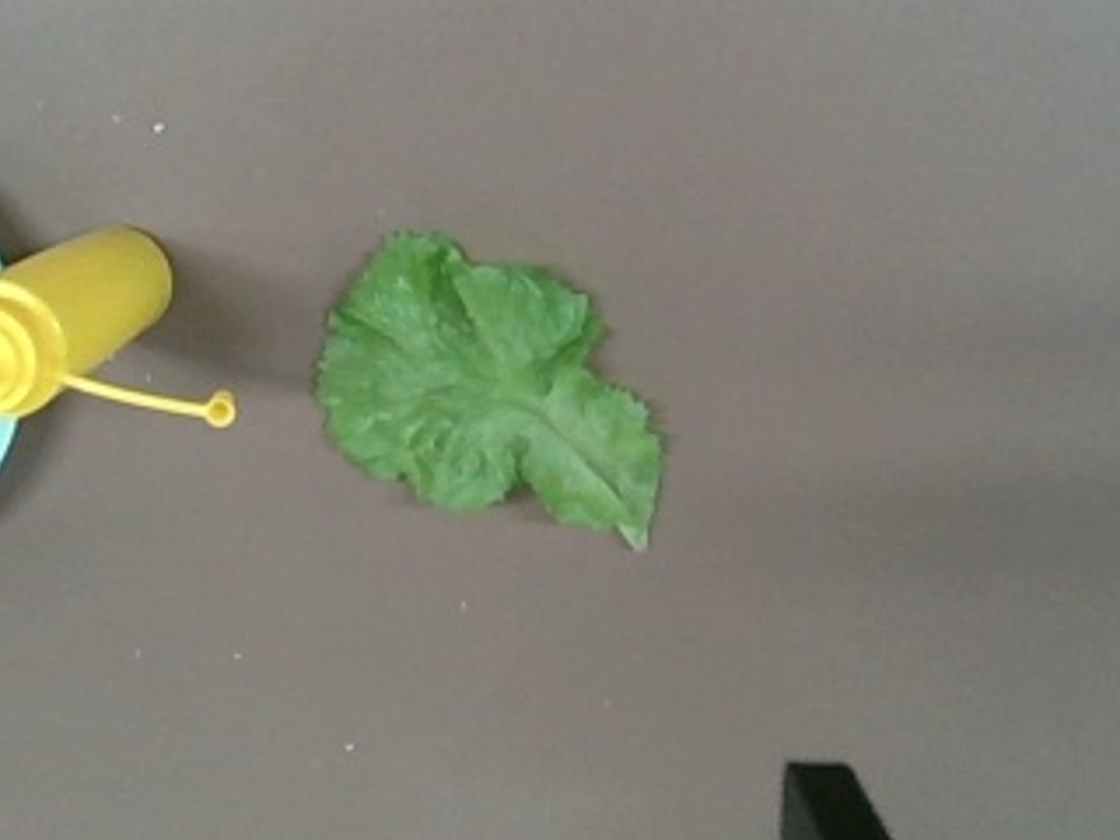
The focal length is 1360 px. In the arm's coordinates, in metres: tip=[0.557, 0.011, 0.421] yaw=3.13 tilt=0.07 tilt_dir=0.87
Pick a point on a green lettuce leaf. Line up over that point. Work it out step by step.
Green lettuce leaf: at (463, 397)
Where the gripper would land: (494, 277)
Offset right in the image ~ -0.013 m
Offset up in the image ~ -0.052 m
Image right, in the arm's axes = (cos(yaw), sin(yaw)) = (cos(3.13), sin(3.13)) = (-1.000, 0.012)
Image up, in the arm's axes = (-sin(yaw), cos(yaw)) = (-0.012, -1.000)
Move = offset right * image right + offset up * image up = -0.013 * (-1.000, 0.012) + (-0.052) * (-0.012, -1.000) = (0.014, 0.052) m
Target = tip + move = (0.557, 0.011) + (0.014, 0.052) = (0.571, 0.063) m
Length of the move = sqrt(0.014**2 + 0.052**2) = 0.054 m
Lined up already (within 0.02 m)? 0.054 >= 0.02, so no
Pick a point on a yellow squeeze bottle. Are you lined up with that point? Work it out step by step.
Yellow squeeze bottle: at (22, 337)
Where the gripper would land: (494, 277)
Offset right in the image ~ -0.149 m
Offset up in the image ~ 0.002 m
Image right, in the arm's axes = (cos(yaw), sin(yaw)) = (cos(3.13), sin(3.13)) = (-1.000, 0.012)
Image up, in the arm's axes = (-sin(yaw), cos(yaw)) = (-0.012, -1.000)
Move = offset right * image right + offset up * image up = -0.149 * (-1.000, 0.012) + 0.002 * (-0.012, -1.000) = (0.149, -0.004) m
Target = tip + move = (0.557, 0.011) + (0.149, -0.004) = (0.706, 0.007) m
Length of the move = sqrt(0.149**2 + (-0.004)**2) = 0.149 m
Lined up (within 0.02 m)? 0.149 >= 0.02, so no
